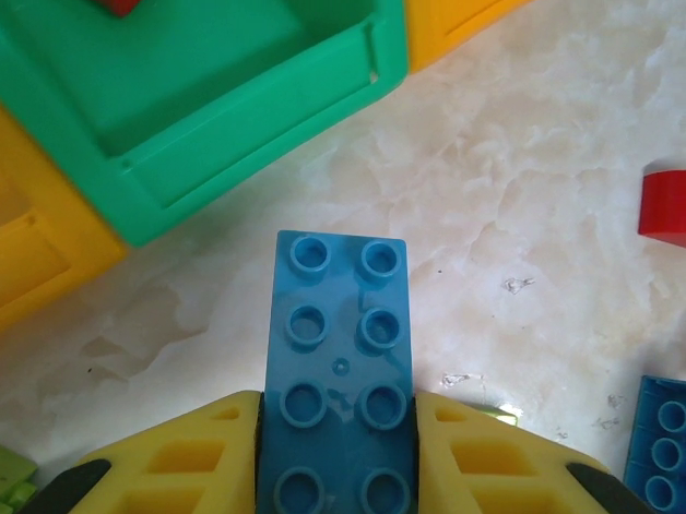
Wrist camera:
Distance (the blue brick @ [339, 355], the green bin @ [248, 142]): 8.3cm
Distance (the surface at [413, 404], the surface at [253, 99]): 10.2cm
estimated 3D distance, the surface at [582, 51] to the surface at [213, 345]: 23.2cm
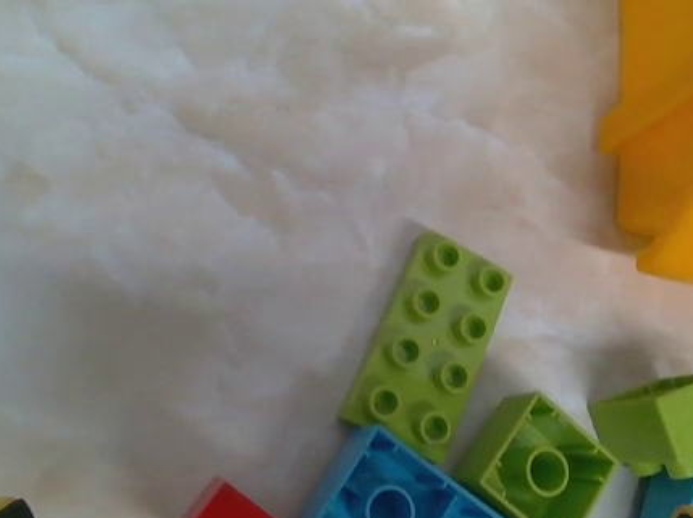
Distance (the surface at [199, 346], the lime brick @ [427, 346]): 6.5cm
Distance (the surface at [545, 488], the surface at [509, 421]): 2.1cm
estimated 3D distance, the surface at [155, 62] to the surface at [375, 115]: 7.1cm
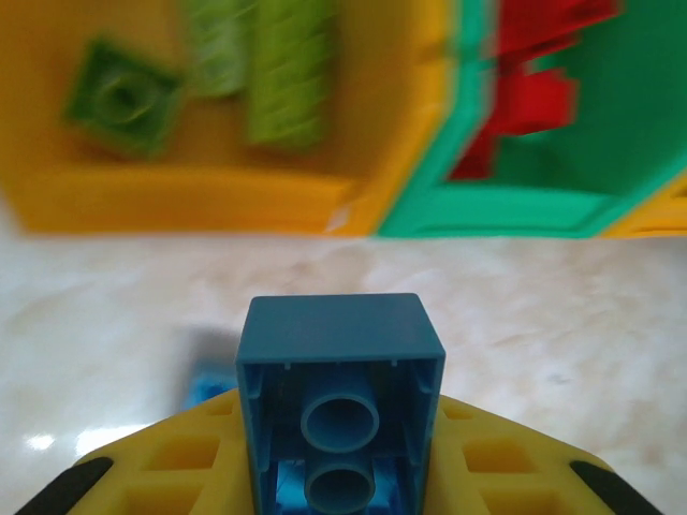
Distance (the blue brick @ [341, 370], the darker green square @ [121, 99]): 12.5cm
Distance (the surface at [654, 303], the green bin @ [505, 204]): 18.5cm
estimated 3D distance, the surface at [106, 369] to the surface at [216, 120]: 11.0cm
